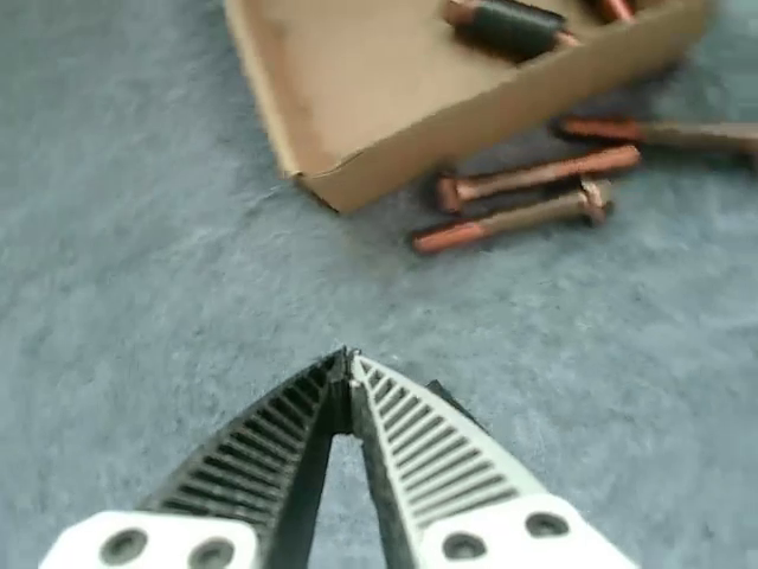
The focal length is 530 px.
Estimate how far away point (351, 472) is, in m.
0.218
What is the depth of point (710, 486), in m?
0.183
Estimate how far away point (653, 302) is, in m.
0.194
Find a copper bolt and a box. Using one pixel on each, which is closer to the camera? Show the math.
Copper bolt: at (454, 190), depth ≈ 20.6 cm
Box: at (372, 95), depth ≈ 23.5 cm
Compare the depths: 20.6 < 23.5
Closer to the camera: copper bolt
